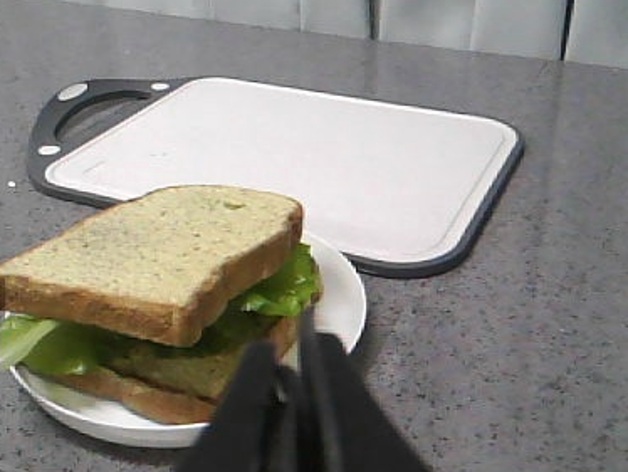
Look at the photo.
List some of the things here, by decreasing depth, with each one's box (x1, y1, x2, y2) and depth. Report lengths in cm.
white cutting board: [30, 77, 521, 275], 56.4 cm
white plate: [10, 233, 366, 448], 43.3 cm

